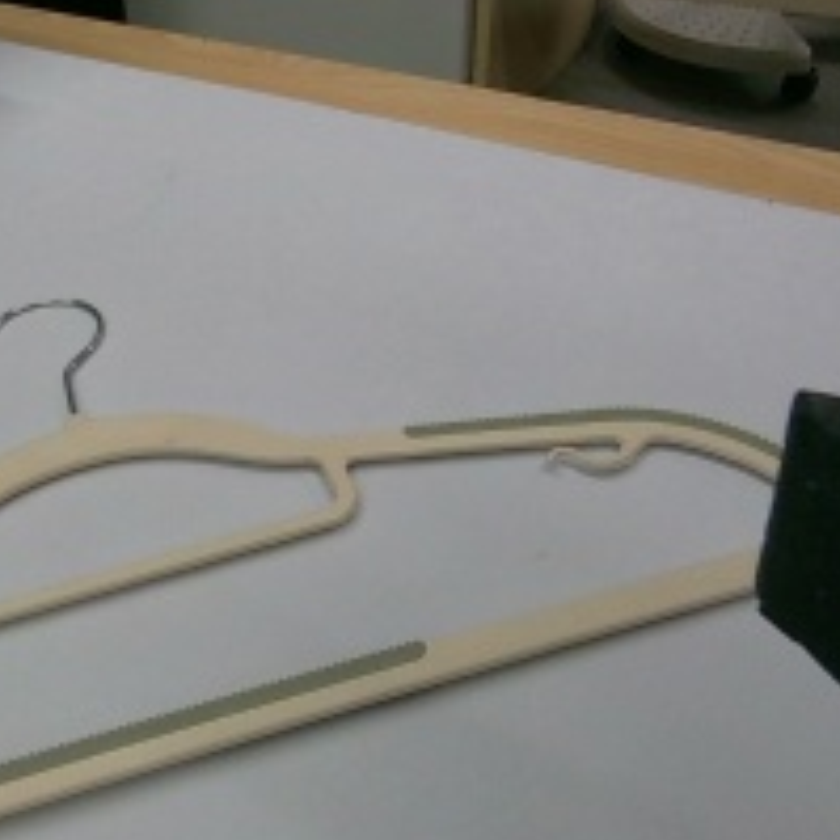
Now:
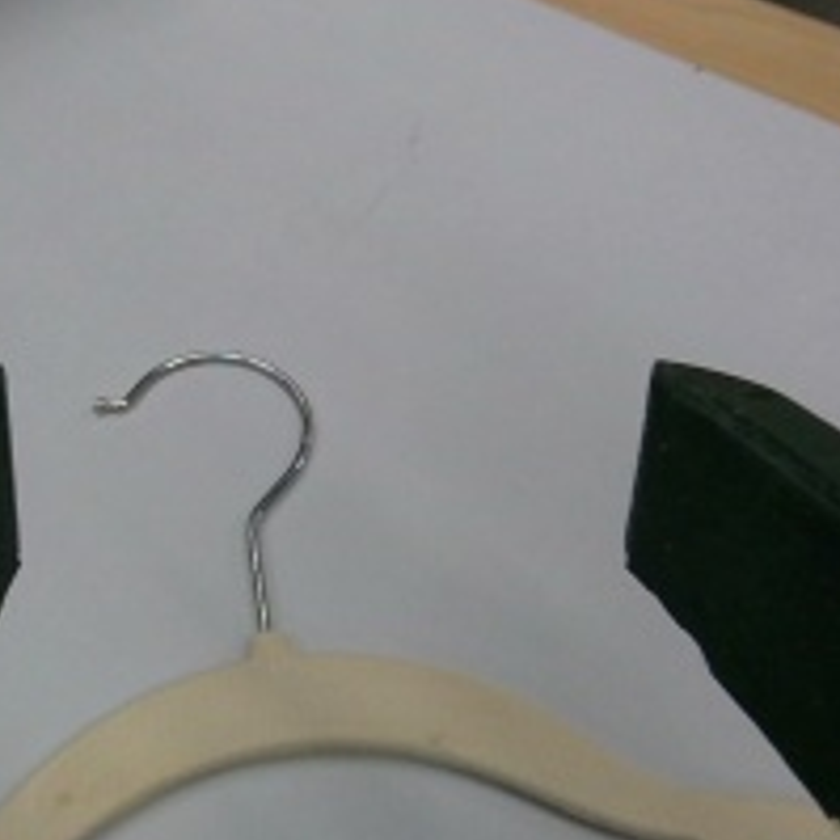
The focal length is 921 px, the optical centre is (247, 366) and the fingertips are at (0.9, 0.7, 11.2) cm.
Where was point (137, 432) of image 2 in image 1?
out of view
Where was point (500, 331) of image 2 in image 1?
[223, 264]
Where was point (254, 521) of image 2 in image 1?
[67, 374]
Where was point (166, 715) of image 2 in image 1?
[17, 458]
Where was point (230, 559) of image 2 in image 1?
[54, 392]
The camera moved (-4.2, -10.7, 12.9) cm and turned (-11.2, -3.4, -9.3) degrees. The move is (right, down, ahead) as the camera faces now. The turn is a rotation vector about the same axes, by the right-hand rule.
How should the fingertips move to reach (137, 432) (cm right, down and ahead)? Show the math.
Match in image 1: out of view, so can't triangulate
Depth ≈ 22.0 cm
Right of the camera = (x − centre x) × depth ÷ focal length = (137 − 247) × 22.0 ÷ 921 = -2.6 cm
Down from the camera = (y − centre y) × depth ÷ focal length = (432 − 366) × 22.0 ÷ 921 = 1.6 cm
From the fingertips = (right, down, depth) − fingertips = (-2.6, 1.6, 22.0) − (0.9, 0.7, 11.2) = (-3.5, 0.9, 10.8) cm
Between the fingers? no
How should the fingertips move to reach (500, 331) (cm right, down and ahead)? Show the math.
Match in image 1: (223, 264)
Lens distortion: small
With the camera's turn undone = (223, 264) rotated by (11.2, 3.4, 9.3) degrees = (310, 78)
Disparity in y = 78 − 331 = -253 px
Pixels from centre = 78 − 366 = -288 px
Depth = (focal length × move down − pixels from centre × move ahead) ÷ disparity = (921 × (-10.7) − (-288) × 12.9) ÷ (-253) = (-9854.7 − (-3715.2)) ÷ (-253) = -6139.5 ÷ (-253) = 24.3 cm
Right of the camera = (x − centre x) × depth ÷ focal length = (500 − 247) × 24.3 ÷ 921 = 6.7 cm
Down from the camera = (y − centre y) × depth ÷ focal length = (331 − 366) × 24.3 ÷ 921 = -0.9 cm
From the fingertips = (right, down, depth) − fingertips = (6.7, -0.9, 24.3) − (0.9, 0.7, 11.2) = (5.8, -1.6, 13.1) cm
Between the fingers? no
